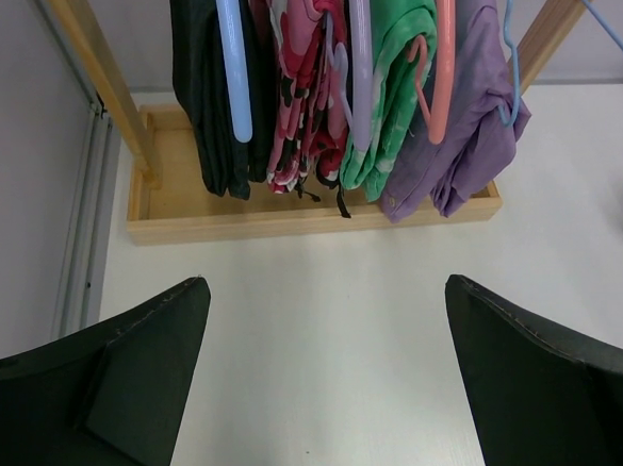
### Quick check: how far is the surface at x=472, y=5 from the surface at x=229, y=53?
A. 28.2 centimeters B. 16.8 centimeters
A

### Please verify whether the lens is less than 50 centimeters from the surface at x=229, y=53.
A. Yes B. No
A

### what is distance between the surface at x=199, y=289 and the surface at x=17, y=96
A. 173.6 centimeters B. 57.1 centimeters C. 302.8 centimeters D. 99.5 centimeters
B

